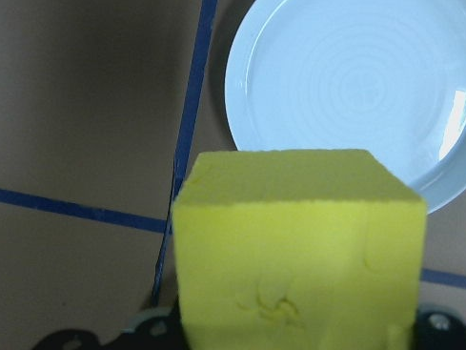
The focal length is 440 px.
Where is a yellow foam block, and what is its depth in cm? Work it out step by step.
Position in the image: (298, 244)
Endpoints: (174, 249), (421, 249)
Span in the image = 421 − 174 = 247 px
Actual span ≈ 5.9 cm
Distance = focal length × actual span ÷ span in the image = 440 × 5.9 ÷ 247 = 10.5 cm
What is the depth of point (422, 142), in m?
0.310
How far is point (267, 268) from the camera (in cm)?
10.6
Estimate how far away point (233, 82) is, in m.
0.299
